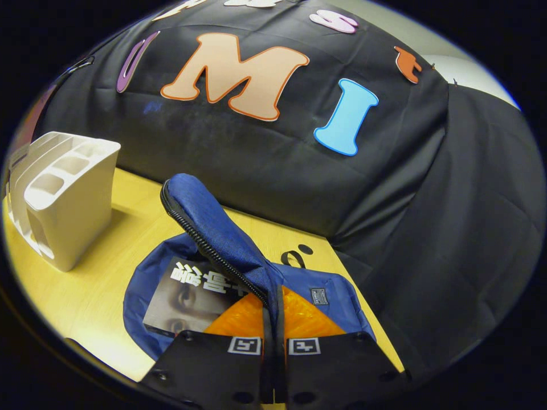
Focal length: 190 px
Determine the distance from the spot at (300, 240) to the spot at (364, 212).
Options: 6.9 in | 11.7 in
11.7 in

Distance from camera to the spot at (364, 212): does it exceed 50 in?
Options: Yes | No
No

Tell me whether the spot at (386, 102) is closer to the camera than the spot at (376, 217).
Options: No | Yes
Yes

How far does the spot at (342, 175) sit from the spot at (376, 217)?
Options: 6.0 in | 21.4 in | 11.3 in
11.3 in

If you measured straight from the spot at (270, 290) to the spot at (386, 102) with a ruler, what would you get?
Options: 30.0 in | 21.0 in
30.0 in

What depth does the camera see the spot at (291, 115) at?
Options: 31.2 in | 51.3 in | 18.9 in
18.9 in

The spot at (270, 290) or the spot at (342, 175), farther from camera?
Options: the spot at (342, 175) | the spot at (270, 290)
the spot at (342, 175)

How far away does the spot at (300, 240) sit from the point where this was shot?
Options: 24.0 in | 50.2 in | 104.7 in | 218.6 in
24.0 in

